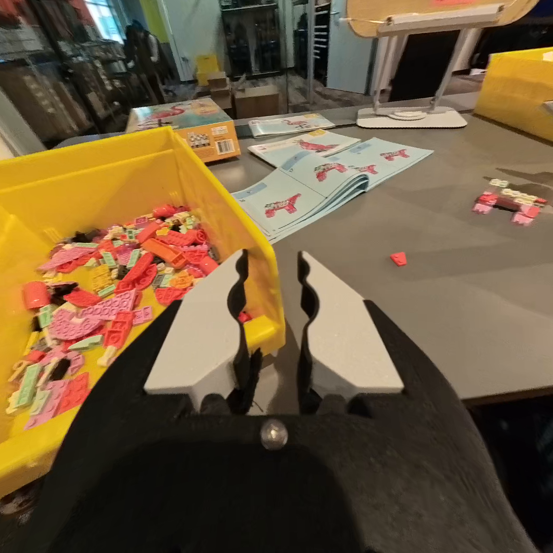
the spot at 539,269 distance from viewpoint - 22.5 centimeters.
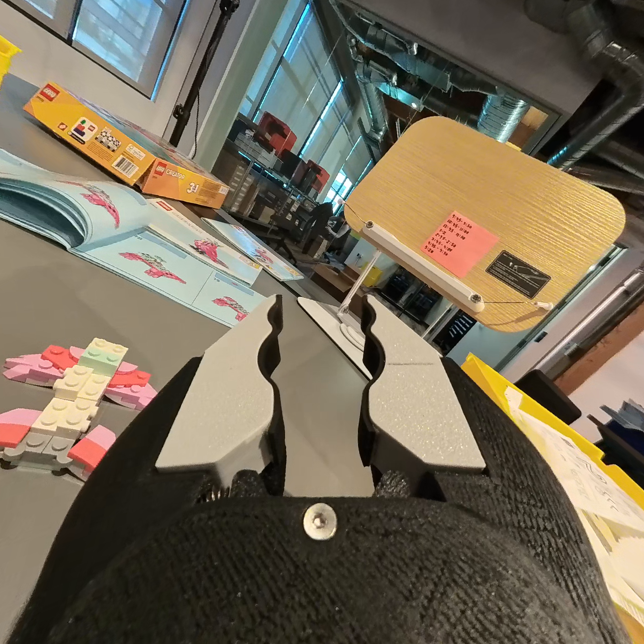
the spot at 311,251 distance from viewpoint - 456.6 centimeters.
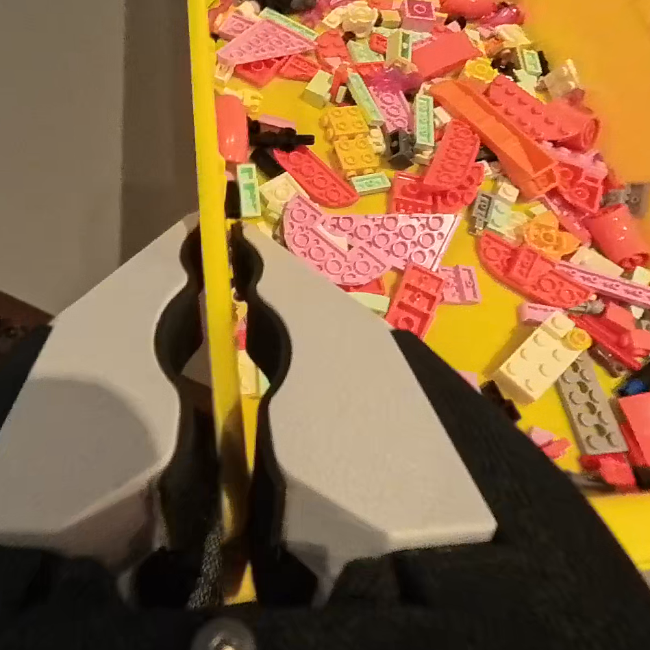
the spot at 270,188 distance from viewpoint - 22.7 centimeters.
